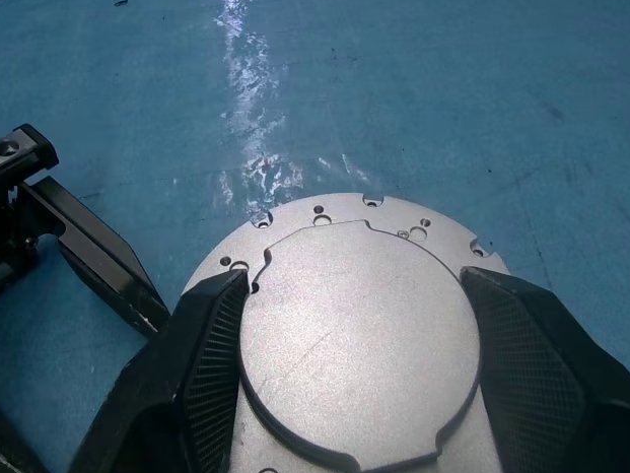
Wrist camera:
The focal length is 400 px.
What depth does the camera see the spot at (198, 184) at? About 170 millimetres from the camera.
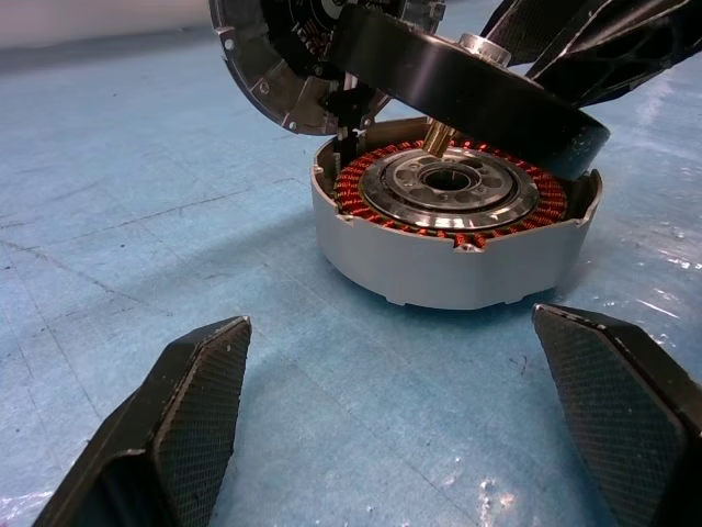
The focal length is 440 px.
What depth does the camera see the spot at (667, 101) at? About 298 millimetres from the camera.
